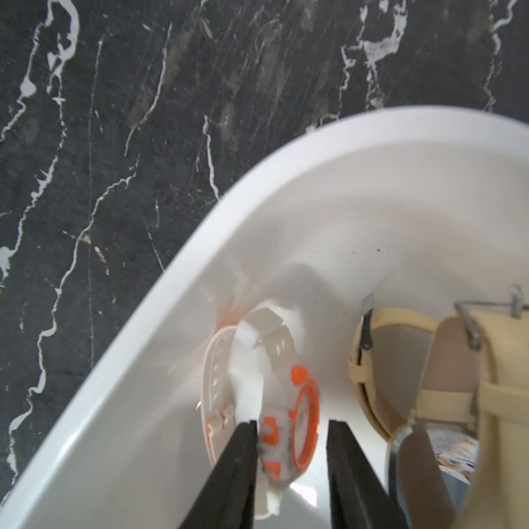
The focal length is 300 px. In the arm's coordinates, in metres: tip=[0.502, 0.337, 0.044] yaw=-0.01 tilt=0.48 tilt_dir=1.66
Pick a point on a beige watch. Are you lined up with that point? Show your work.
Beige watch: at (495, 386)
Where the gripper would land: (297, 436)
Gap right in the image ~ 0.041 m
Gap up in the image ~ 0.028 m
Image right, in the arm's axes = (cos(yaw), sin(yaw)) = (cos(-0.01), sin(-0.01)) = (1.000, -0.010)
Image up, in the arm's axes = (-sin(yaw), cos(yaw)) = (0.010, 1.000)
Move = gap right * image right + gap up * image up = 0.041 * (1.000, -0.010) + 0.028 * (0.010, 1.000) = (0.041, 0.028) m
Target = tip + move = (0.502, 0.337) + (0.041, 0.028) = (0.543, 0.365) m
Distance to move = sqrt(0.041**2 + 0.028**2) = 0.050 m
Lined up (within 0.02 m)? 0.050 >= 0.02, so no
